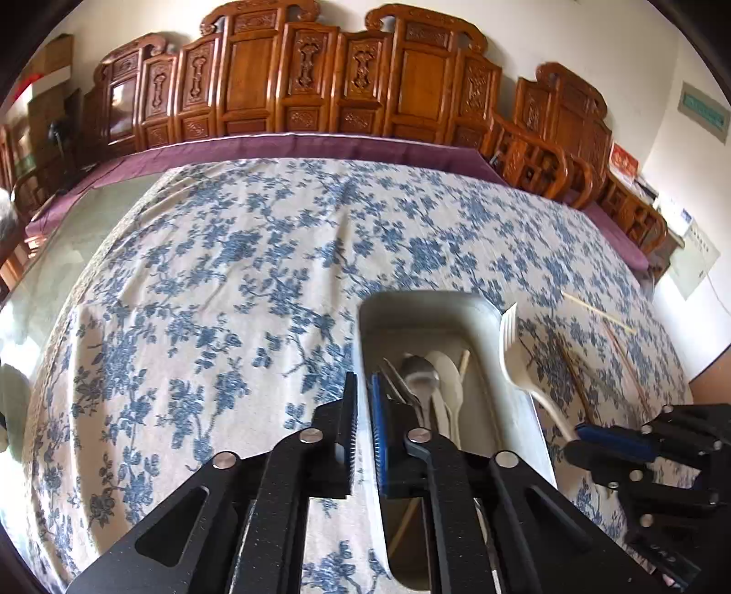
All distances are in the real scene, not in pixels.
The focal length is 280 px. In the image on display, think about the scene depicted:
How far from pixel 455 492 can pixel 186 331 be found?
0.257 meters

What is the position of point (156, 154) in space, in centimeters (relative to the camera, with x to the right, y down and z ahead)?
(-85.1, -63.9, 77.6)

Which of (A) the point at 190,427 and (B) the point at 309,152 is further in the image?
(B) the point at 309,152

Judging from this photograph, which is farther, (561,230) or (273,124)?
(273,124)

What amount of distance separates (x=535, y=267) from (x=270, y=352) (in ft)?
1.227

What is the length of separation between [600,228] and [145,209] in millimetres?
1373

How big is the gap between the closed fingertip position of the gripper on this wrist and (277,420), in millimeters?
102

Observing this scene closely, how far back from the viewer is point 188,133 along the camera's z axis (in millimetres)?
860

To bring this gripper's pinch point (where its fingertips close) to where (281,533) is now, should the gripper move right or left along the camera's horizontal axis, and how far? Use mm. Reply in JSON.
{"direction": "left", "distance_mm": 17}

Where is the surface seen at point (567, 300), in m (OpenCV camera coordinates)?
(0.290, -0.015, 0.327)

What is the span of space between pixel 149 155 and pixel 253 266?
1.097 meters

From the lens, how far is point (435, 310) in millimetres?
234

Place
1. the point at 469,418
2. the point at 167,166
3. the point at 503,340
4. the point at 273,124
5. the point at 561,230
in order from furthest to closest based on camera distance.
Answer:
1. the point at 273,124
2. the point at 167,166
3. the point at 561,230
4. the point at 469,418
5. the point at 503,340

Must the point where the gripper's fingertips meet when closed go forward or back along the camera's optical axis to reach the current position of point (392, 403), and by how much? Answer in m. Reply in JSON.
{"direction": "back", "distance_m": 0.034}

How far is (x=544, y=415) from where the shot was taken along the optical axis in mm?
217

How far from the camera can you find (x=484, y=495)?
2.42 inches

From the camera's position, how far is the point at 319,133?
929 mm

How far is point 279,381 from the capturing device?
213 mm

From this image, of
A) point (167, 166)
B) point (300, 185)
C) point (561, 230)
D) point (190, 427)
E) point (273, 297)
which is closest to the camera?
point (190, 427)

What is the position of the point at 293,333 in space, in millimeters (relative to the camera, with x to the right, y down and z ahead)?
(-63, 20, 242)

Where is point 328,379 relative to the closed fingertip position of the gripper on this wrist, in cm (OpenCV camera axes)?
(-2.9, 2.0, 8.9)

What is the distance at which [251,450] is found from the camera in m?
0.175

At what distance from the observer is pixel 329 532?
14.6cm

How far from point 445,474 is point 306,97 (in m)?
1.209

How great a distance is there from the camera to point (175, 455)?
0.517 ft

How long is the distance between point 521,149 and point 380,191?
72.5 centimetres
